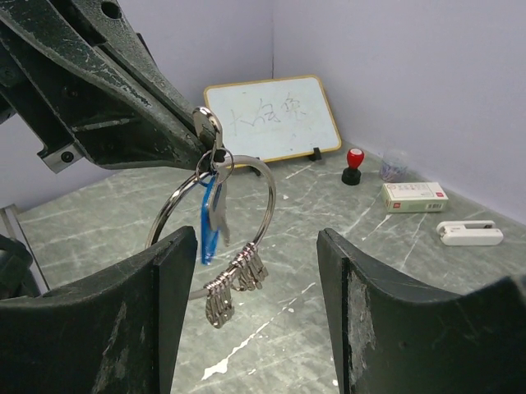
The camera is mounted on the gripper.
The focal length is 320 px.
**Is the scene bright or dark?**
Bright

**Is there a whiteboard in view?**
Yes, there is.

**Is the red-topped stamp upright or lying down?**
The red-topped stamp is standing upright.

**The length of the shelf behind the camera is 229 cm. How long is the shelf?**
The shelf is 229 cm long.

**Is the separation between the blue key at 209,227 and the tool tip below 1.2 cm?**
No.

